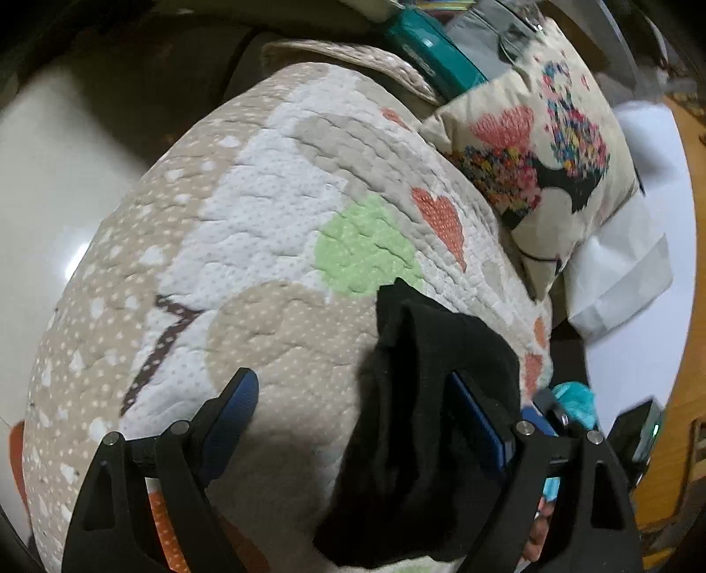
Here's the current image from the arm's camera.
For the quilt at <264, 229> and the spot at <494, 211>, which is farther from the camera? the spot at <494, 211>
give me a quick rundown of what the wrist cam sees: A wide-angle view of a quilted cover with hearts and round patches, with a dark piece of fabric lying on it between the gripper fingers. A cushion with a colorful printed design sits near the top right, next to some white material and other clutter. Pale shiny floor shows on the left.
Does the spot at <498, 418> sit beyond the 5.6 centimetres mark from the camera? yep
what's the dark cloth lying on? It's on a quilted, patterned cover in beige and white.
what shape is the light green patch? It's roughly round.
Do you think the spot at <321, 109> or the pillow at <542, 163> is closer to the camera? the spot at <321, 109>
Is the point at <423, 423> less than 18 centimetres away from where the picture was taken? yep
